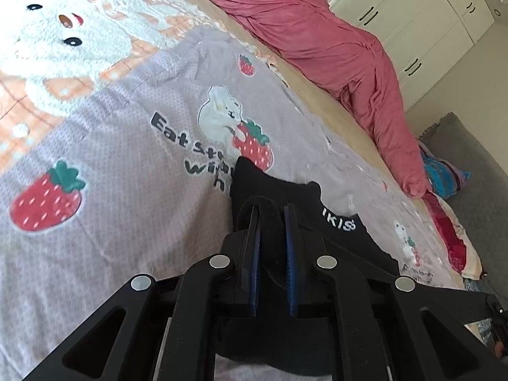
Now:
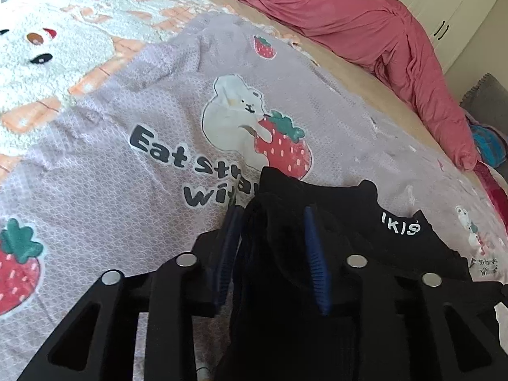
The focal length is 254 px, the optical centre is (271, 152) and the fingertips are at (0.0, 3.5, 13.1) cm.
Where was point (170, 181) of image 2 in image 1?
[176, 154]
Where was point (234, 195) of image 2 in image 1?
[218, 171]
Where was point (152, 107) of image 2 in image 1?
[165, 101]
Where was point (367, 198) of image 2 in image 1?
[312, 195]
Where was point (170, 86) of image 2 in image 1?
[177, 87]
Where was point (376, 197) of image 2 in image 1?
[320, 196]
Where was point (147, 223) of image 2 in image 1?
[160, 179]
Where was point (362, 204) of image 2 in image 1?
[306, 197]
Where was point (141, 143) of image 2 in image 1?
[158, 125]
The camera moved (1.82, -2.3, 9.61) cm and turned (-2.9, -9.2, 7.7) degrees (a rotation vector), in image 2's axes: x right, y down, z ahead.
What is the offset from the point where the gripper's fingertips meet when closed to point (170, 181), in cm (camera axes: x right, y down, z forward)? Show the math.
Match in image 1: (176, 154)
Lens distortion: small
Without the rotation = (176, 154) rotated by (2.9, 9.2, -7.7) degrees = (220, 151)
Shift in x = 220 − 170 = 50 px
Pixels from centre = 220 − 271 = -51 px
Depth = (focal length × move right − pixels from centre × move ahead) / shift = (254 × 1.82 − (-51) × 9.61) / 50 = (462.28 − (-490.11)) / 50 = 952.39 / 50 = 19.0 cm
Right of the camera ≈ -8.1 cm
Down from the camera ≈ 2.3 cm
Offset = (right, down, depth) − fingertips = (-8.1, 2.3, 19.0) − (0.0, 3.5, 13.1) = (-8.1, -1.2, 5.9) cm
Between the fingers? no
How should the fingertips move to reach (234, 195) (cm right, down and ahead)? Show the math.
Match in image 1: (218, 171)
Lens distortion: small
Without the rotation = (218, 171) rotated by (2.9, 9.2, -7.7) degrees = (262, 162)
Shift in y = 162 − 195 = -33 px
Pixels from centre = 162 − 152 = 10 px
Depth = (focal length × move down − pixels from centre × move ahead) / shift = (254 × (-2.3) − 10 × 9.61) / (-33) = (-584.2 − 96.1) / (-33) = -680.3 / (-33) = 20.6 cm
Right of the camera ≈ -3.1 cm
Down from the camera ≈ 3.6 cm
Offset = (right, down, depth) − fingertips = (-3.1, 3.6, 20.6) − (0.0, 3.5, 13.1) = (-3.1, 0.1, 7.5) cm
Between the fingers? no
